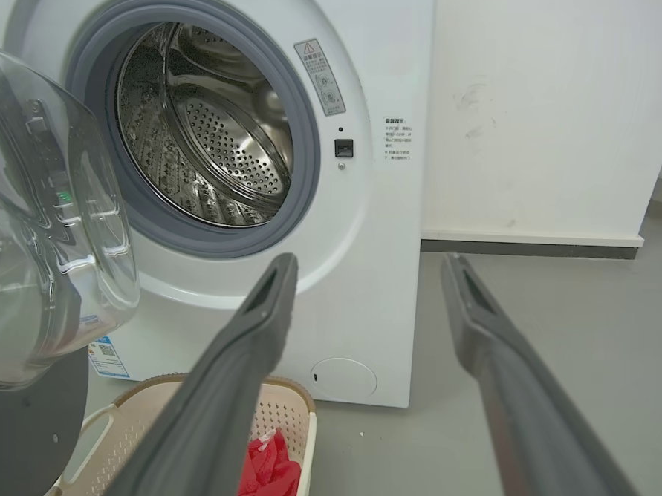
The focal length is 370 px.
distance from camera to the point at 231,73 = 31 in.
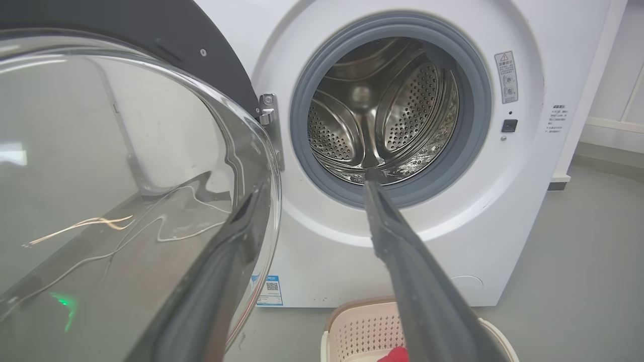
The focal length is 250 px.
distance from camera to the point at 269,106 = 17 in.
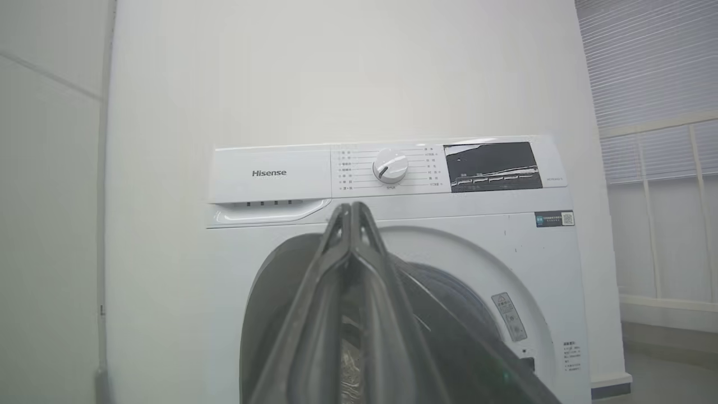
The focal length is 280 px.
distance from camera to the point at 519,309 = 18 in.
